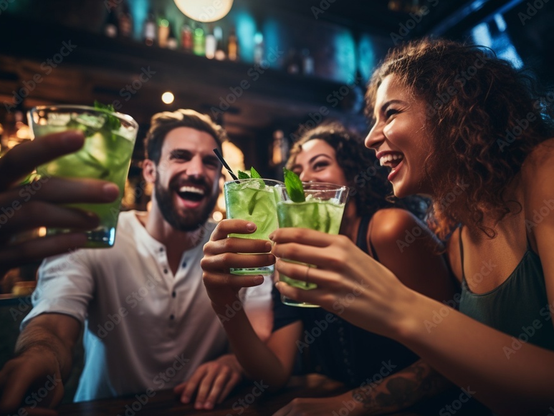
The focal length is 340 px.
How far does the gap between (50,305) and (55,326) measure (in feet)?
0.39

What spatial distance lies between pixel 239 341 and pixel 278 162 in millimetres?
3849

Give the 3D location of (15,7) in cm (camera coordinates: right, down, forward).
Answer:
(-267, -204, 354)

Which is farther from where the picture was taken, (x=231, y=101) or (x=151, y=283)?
(x=231, y=101)

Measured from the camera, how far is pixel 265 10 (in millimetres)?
4608

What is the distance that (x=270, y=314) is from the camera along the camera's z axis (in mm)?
2023

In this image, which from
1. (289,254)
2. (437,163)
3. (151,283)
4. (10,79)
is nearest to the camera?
(289,254)

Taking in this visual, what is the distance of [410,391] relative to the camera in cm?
133

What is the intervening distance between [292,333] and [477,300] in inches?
36.9

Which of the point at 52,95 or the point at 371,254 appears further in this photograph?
the point at 52,95

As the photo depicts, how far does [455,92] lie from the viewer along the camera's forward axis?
4.73 ft

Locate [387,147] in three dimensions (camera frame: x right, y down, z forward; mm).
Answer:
(484, -264, 1484)

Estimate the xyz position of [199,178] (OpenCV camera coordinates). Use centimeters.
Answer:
(-55, -21, 244)

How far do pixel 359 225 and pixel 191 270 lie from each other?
1195mm

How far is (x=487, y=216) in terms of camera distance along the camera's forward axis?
1.33m

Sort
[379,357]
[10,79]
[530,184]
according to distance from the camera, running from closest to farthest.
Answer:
[530,184]
[379,357]
[10,79]

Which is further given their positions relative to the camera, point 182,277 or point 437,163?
point 182,277

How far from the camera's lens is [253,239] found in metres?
1.21

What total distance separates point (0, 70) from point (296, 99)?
334 cm

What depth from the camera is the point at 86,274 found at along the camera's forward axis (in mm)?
2043

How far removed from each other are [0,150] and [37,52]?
1.28 m

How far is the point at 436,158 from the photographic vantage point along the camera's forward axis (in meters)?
1.42

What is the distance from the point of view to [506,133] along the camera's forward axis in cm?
132
